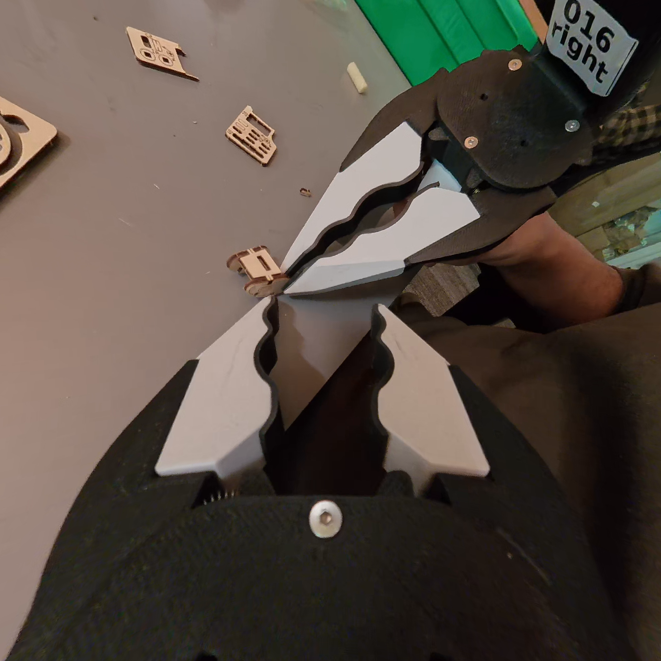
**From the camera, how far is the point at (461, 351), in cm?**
About 21.6 centimetres from the camera.

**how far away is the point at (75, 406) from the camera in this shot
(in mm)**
Around 100 millimetres.

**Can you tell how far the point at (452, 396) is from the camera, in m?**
That's 0.080 metres.

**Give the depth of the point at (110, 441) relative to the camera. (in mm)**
The depth is 102 millimetres.

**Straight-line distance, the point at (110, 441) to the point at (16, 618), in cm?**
Just about 4.8 centimetres.

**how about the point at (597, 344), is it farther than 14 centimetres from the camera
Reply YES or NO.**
YES

